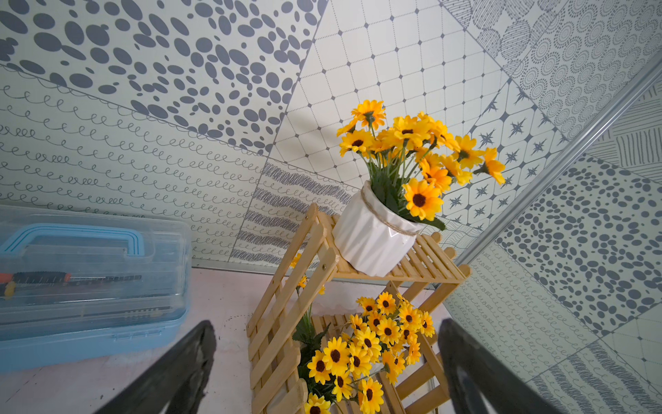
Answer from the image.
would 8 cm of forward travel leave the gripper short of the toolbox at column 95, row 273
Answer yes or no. Yes
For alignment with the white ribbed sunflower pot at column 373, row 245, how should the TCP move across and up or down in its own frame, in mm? Right 52 mm, down 69 mm
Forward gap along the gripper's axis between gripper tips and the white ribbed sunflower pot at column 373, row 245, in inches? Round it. 6 in
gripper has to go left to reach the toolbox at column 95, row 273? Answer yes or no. Yes
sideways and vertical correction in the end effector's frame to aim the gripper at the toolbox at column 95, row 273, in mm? Left 311 mm, down 133 mm
